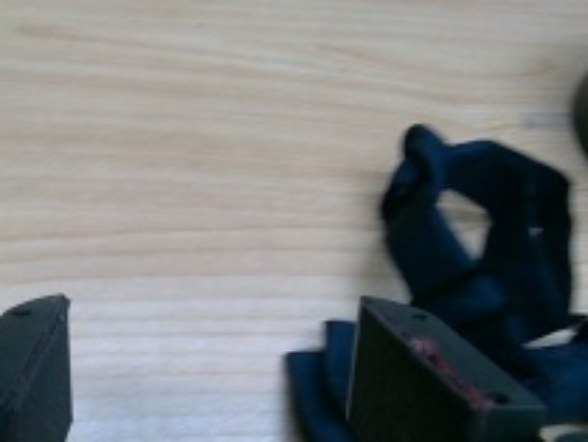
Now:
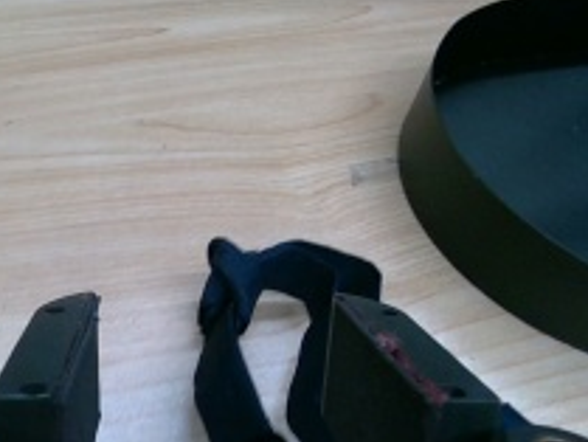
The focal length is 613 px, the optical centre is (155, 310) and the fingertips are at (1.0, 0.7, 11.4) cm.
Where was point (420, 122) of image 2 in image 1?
out of view
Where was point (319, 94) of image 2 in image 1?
[493, 51]
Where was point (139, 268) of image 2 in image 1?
[321, 158]
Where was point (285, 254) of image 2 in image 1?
[476, 153]
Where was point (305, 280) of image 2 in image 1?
[490, 182]
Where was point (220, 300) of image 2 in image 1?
[413, 180]
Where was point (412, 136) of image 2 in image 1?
out of view
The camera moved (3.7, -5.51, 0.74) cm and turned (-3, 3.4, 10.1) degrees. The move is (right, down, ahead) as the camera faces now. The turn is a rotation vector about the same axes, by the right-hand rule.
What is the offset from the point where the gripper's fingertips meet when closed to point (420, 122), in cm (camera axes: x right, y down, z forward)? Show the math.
In image 1: out of view, so can't triangulate
Depth by eye: about 20.6 cm
Right of the camera = (x - centre x) * depth / focal length = (420 - 155) * 20.6 / 613 = 8.9 cm
Down from the camera = (y - centre y) * depth / focal length = (122 - 310) * 20.6 / 613 = -6.3 cm
From the fingertips = (right, down, depth) - fingertips = (8.9, -6.3, 20.6) - (1.0, 0.7, 11.4) = (7.9, -7.0, 9.2) cm
Would the fingertips close on that exact spot? no
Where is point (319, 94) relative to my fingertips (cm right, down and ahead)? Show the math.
In image 1: (493, 51)
Lens distortion: small
With the camera's turn undone = (493, 51) rotated by (3, -3.4, -10.1) degrees = (403, -32)
Shift in y = -32 - 94 = -126 px
Pixels from centre = -32 - 310 = -342 px
Depth = (focal length * move down - pixels from centre * move ahead) / shift = (613 * (-5.51) - (-342) * 0.74) / (-126) = (-3377.63 - (-253.08)) / (-126) = -3124.55 / (-126) = 24.8 cm
Right of the camera = (x - centre x) * depth / focal length = (319 - 155) * 24.8 / 613 = 6.6 cm
Down from the camera = (y - centre y) * depth / focal length = (94 - 310) * 24.8 / 613 = -8.7 cm
From the fingertips = (right, down, depth) - fingertips = (6.6, -8.7, 24.8) - (1.0, 0.7, 11.4) = (5.6, -9.4, 13.4) cm
Would the fingertips close on that exact spot? no
